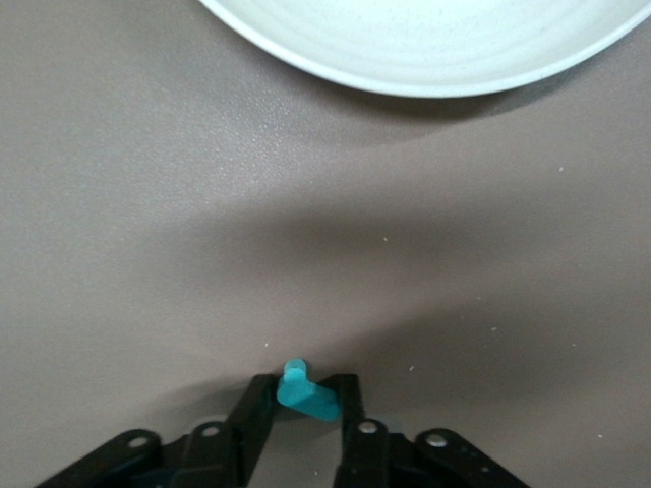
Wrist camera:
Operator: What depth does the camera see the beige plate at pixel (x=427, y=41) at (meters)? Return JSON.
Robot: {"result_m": 0.13}
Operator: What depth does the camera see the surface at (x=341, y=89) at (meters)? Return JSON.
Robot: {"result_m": 0.14}
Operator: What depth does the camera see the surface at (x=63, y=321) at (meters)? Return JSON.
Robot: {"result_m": 0.15}
